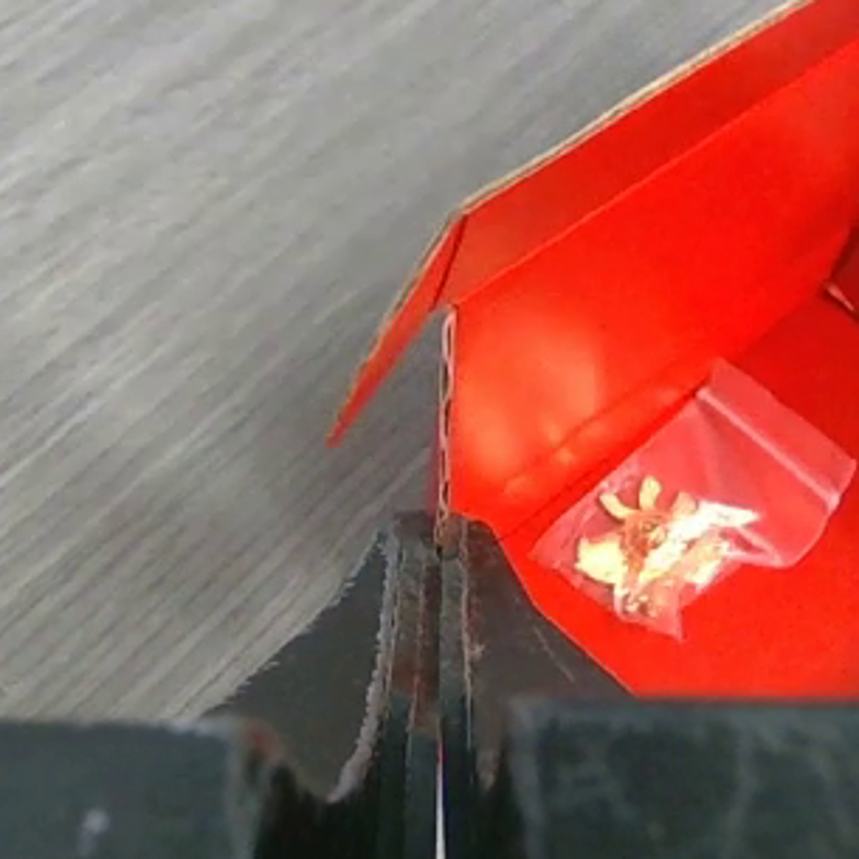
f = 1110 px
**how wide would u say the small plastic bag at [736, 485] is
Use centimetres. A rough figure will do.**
3 centimetres, roughly.

